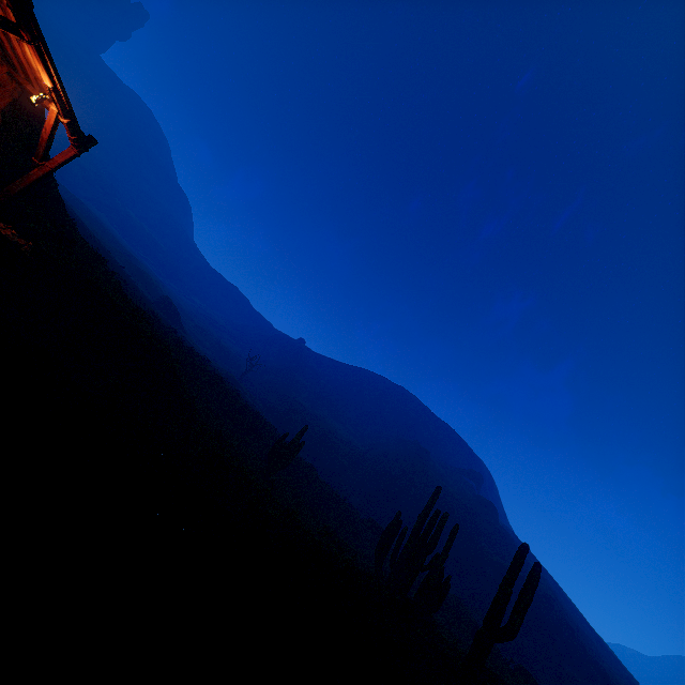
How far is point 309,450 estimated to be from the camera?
51.6 metres

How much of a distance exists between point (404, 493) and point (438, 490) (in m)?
35.6

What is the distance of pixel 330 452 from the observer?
5416cm

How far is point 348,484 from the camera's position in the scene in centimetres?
4866

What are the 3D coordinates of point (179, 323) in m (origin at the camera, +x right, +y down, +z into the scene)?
(-26.55, -3.05, 55.72)

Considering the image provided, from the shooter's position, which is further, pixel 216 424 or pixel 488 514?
pixel 488 514

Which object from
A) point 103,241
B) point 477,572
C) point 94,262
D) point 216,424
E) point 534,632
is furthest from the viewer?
point 103,241

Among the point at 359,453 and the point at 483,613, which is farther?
the point at 359,453

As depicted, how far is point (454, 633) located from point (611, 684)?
30.9 m

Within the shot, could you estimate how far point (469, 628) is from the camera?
23938mm

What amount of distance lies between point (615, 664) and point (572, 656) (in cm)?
2233

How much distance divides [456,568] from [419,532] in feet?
101

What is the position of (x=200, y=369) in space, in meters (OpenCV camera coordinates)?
(-11.11, 2.14, 26.84)

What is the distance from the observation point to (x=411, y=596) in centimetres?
2386

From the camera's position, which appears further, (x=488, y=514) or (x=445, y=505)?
(x=488, y=514)

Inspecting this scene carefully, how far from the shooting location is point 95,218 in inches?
2667

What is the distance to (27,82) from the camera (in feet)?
32.0

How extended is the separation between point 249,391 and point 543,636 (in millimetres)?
51701

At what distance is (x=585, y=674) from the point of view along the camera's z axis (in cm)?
3475

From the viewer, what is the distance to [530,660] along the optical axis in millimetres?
32281

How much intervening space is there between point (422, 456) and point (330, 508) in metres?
39.9

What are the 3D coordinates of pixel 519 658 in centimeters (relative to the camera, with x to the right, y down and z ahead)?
(1651, 2948, 3192)

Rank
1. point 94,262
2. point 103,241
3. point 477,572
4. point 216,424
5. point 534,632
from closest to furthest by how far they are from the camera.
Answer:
point 94,262 < point 216,424 < point 534,632 < point 477,572 < point 103,241
